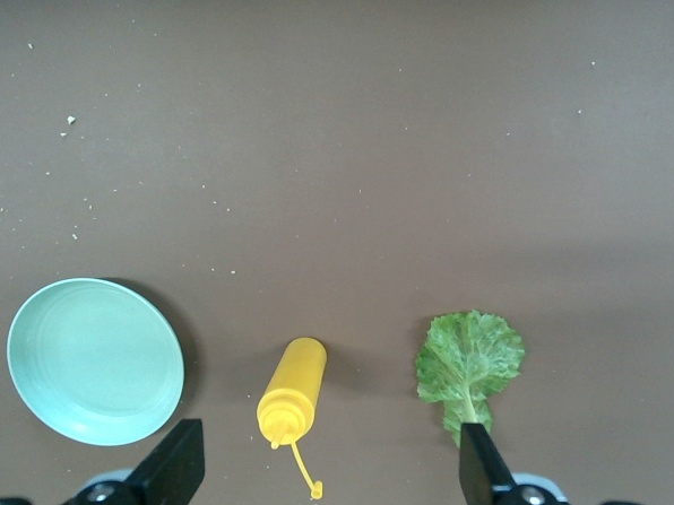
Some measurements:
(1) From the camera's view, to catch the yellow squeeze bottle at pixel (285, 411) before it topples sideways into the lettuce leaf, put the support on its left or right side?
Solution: right
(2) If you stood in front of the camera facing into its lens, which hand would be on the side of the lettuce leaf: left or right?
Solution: left
